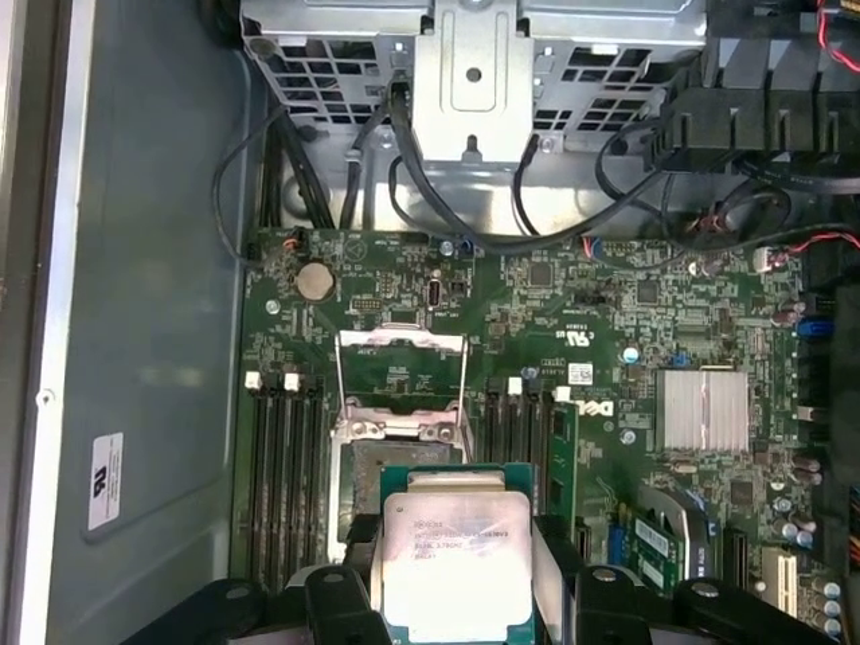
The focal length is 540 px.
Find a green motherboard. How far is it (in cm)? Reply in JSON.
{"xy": [574, 339], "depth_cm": 28.8}
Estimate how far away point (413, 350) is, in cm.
28.9
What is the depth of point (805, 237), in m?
0.285
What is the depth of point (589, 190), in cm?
30.6
